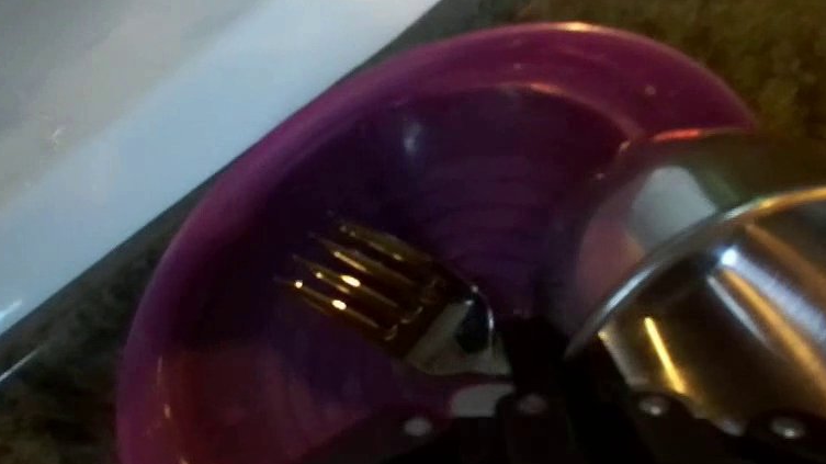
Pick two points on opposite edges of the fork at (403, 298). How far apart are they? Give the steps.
Real size ≈ 2.5 cm
Edge pixels: (376, 344), (429, 256)
Size in pixels = √((429 - 376)² + (344 - 256)²) = 103 px
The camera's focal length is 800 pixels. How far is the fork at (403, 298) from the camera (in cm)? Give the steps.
Distance from the camera = focal length × real size / size in pixels = 800 × 2.5 / 103 = 19.4 cm
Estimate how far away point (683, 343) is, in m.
0.197
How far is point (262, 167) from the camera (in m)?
0.183
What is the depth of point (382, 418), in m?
0.122
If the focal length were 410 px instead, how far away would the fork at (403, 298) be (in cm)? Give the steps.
Distance from the camera = focal length × real size / size in pixels = 410 × 2.5 / 103 = 10.0 cm
